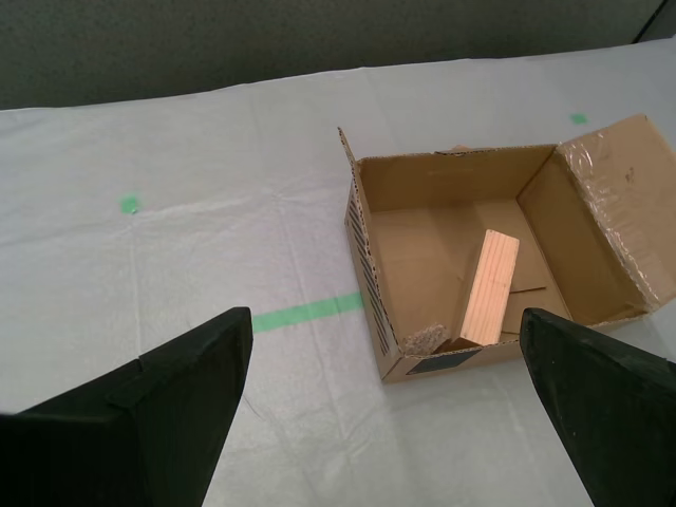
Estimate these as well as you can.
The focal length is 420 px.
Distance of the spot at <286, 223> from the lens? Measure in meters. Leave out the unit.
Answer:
0.496
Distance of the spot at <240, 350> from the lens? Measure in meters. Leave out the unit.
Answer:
0.097
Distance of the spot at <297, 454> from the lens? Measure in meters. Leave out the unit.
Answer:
0.379
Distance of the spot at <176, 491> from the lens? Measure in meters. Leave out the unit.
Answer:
0.070
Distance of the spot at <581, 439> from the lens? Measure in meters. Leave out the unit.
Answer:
0.083
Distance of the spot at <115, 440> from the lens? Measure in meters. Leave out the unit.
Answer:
0.054
